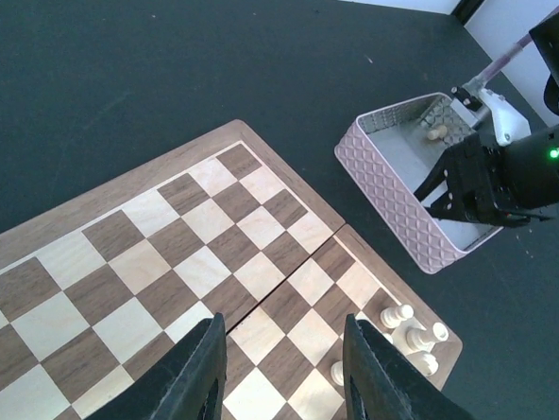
farther from lens, the point at [79, 271] or the point at [70, 81] = point at [70, 81]
estimated 3D distance, the point at [309, 287] to the point at [426, 84] (inches) = 16.3
lens-to-point at [515, 312] distance (inches) = 14.9
d(the point at [79, 271], the point at [515, 312]) (inches) = 15.9
sensor-to-point at [9, 373] distance (inches) = 7.9
